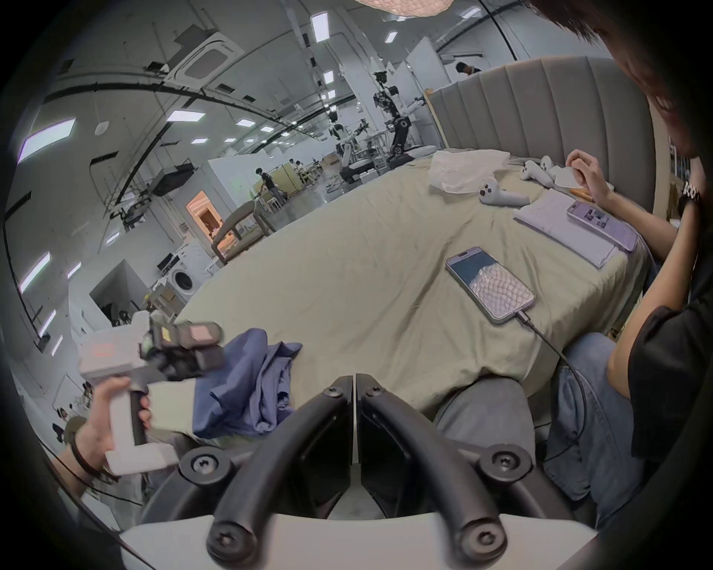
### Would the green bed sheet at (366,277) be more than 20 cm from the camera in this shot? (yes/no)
yes

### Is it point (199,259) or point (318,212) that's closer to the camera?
point (318,212)

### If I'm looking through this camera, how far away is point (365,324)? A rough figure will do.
32 cm

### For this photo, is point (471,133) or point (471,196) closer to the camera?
point (471,196)

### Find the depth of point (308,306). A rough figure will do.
43 cm

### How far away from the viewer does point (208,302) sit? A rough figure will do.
85 cm

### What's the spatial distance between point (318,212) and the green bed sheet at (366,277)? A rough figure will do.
77 cm

